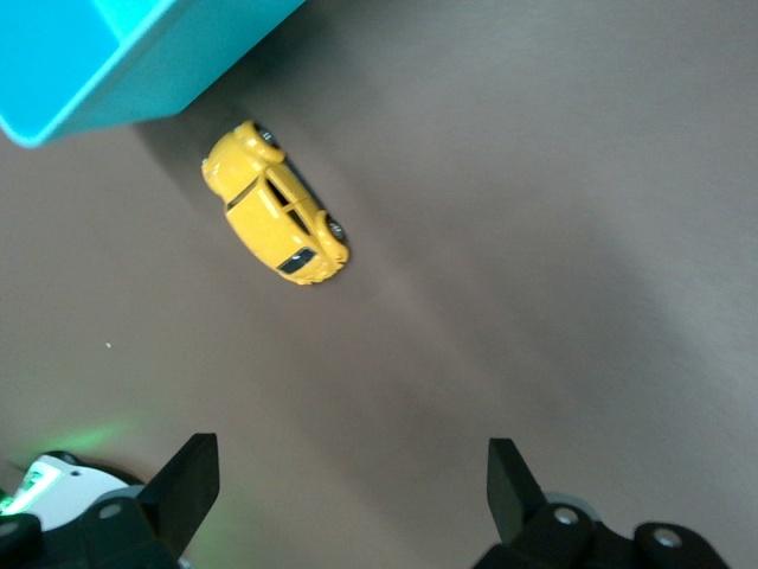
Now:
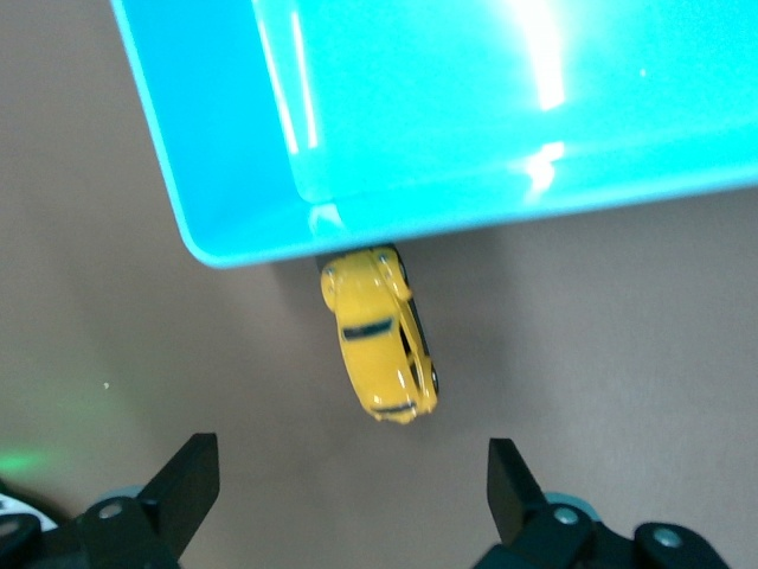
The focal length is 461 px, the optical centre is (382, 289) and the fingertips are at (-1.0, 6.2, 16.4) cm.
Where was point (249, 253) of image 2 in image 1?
[55, 116]
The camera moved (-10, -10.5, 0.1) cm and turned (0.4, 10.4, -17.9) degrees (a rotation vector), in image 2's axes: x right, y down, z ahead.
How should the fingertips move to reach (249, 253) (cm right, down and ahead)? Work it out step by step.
In image 1: (55, 116)
Lens distortion: small
With the camera's turn undone = (55, 116) rotated by (-0.4, -10.4, 17.9) degrees = (-3, -26)
Disparity in y = -26 - 253 = -279 px
Pixels from centre = -26 - 289 = -315 px
Depth = (focal length * move down - pixels from centre * move ahead) / disparity = (461 * (-10.5) - (-315) * 0.1) / (-279) = (-4840.5 - (-31.5)) / (-279) = -4809 / (-279) = 17.2 cm
Right of the camera = (x - centre x) * depth / focal length = (249 - 382) * 17.2 / 461 = -5.0 cm
Down from the camera = (y - centre y) * depth / focal length = (253 - 289) * 17.2 / 461 = -1.3 cm
From the fingertips = (right, down, depth) - fingertips = (-5.0, -1.3, 17.2) - (-1.0, 6.2, 16.4) = (-4.0, -7.5, 0.8) cm
Would closing now pinch that exact spot? no
